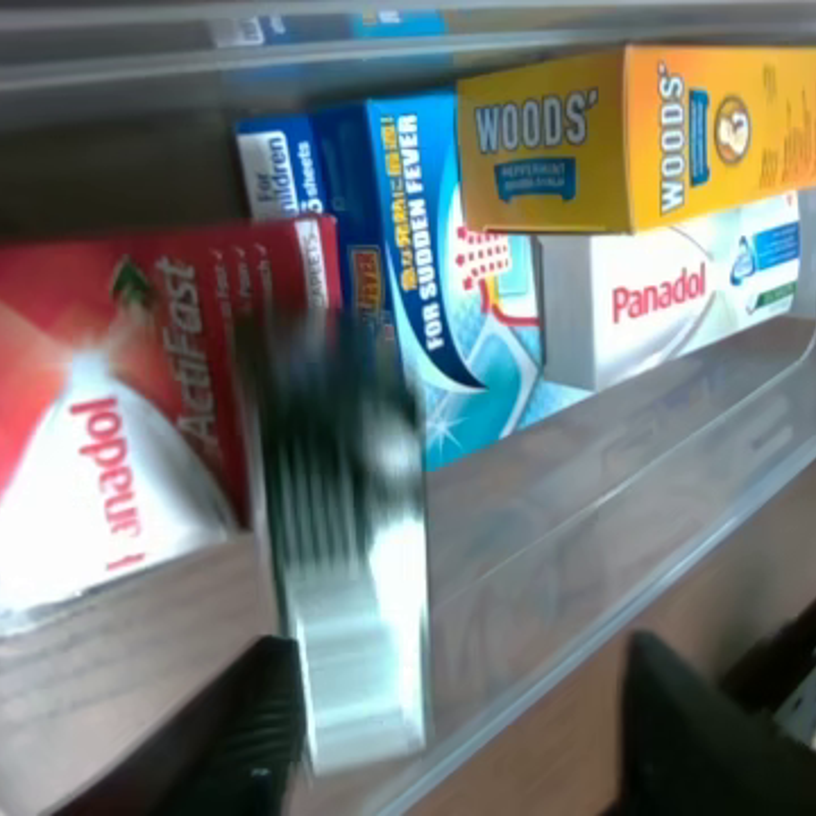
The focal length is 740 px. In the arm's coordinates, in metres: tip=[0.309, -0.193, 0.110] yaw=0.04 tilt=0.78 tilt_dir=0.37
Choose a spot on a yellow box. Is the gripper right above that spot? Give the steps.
Yellow box: pixel (640, 137)
Where the gripper would land: (161, 500)
Offset right in the image ≈ 0.093 m
Offset up in the image ≈ 0.077 m
Image right, in the arm's axes = (cos(yaw), sin(yaw)) = (cos(0.04), sin(0.04)) = (0.999, 0.040)
Image up, in the arm's axes = (-sin(yaw), cos(yaw)) = (-0.040, 0.999)
Move = offset right · image right + offset up · image up = 0.093 · (0.999, 0.040) + 0.077 · (-0.040, 0.999) = (0.090, 0.081) m
Goal = tip + move = (0.309, -0.193) + (0.090, 0.081) = (0.399, -0.112) m
Length of the move = √(0.090² + 0.081²) = 0.121 m
Lined up (within 0.02 m)? 0.121 ≥ 0.02, so no
